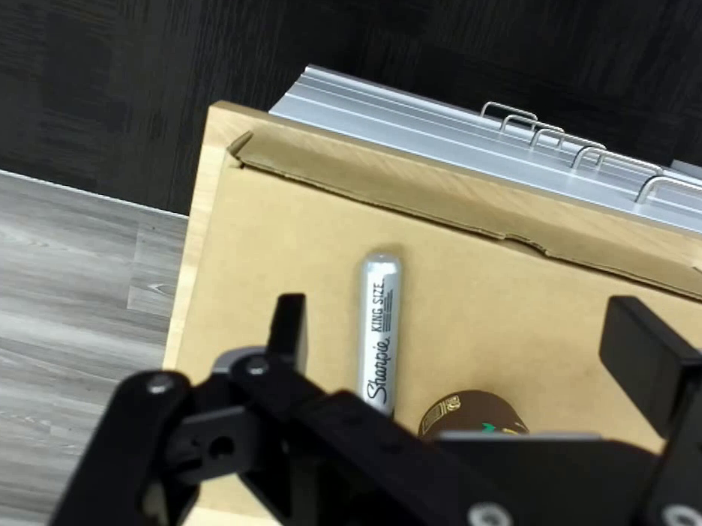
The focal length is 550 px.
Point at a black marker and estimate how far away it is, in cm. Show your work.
Position in the image: (379, 335)
Endpoints: (360, 333), (397, 334)
Apparent span = √((397 − 360)² + (334 − 333)²) = 37 px
Actual span ≈ 2.0 cm
Distance = focal length × actual span ÷ apparent span = 550 × 2.0 ÷ 37 = 29.7 cm
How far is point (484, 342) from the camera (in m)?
0.309
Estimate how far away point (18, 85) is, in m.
1.146
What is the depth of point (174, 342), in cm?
39.6
